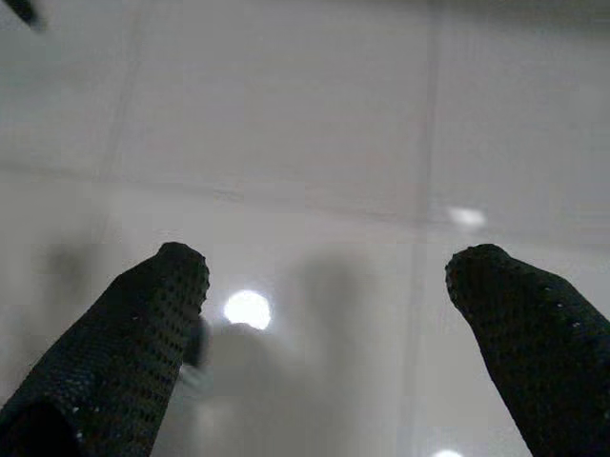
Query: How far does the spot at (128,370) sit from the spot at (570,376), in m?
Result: Straight line: 0.075 m.
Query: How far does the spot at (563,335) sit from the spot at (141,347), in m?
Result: Straight line: 0.073 m.
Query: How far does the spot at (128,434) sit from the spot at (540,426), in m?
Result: Straight line: 0.074 m.
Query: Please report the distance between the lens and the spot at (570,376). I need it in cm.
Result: Somewhere near 6.5 cm.
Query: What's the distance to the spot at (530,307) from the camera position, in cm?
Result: Roughly 7.2 cm from the viewpoint.
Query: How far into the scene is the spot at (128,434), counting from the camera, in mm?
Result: Depth: 63 mm.
